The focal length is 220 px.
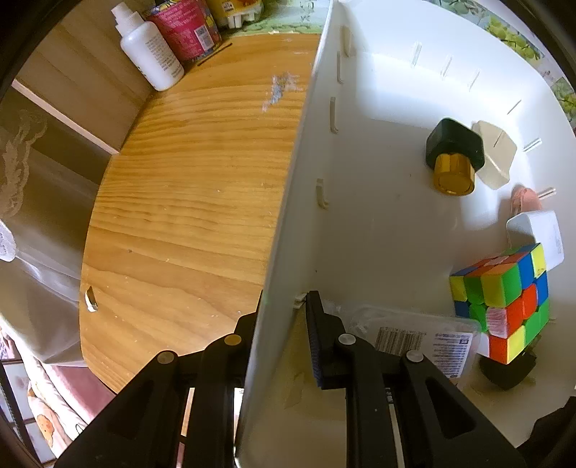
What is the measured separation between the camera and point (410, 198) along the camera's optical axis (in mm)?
148

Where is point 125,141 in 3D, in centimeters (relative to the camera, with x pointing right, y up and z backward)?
(-21.8, 13.3, -21.3)

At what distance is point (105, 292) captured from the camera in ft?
0.617

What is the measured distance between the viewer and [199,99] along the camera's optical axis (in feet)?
0.635

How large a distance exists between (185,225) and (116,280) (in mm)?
114

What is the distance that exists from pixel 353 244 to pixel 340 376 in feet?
0.320

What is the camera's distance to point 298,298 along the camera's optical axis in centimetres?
12.5

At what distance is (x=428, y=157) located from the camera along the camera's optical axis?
135mm

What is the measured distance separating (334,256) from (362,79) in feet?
0.577

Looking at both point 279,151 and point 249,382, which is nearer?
point 249,382

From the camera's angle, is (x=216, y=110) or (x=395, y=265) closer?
(x=395, y=265)

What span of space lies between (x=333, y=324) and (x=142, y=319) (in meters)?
0.187

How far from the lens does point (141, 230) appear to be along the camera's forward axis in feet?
0.629

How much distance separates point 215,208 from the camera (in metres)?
0.183

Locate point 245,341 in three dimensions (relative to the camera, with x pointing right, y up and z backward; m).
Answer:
(-0.017, -0.040, -0.081)

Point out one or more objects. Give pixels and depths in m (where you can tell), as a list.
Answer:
- red can [187, 30]
- white bin [389, 223]: 0.149 m
- clear packet [421, 340]
- white bottle [149, 50]

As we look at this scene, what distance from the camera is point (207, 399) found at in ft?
0.164

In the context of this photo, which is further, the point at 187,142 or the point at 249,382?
the point at 187,142
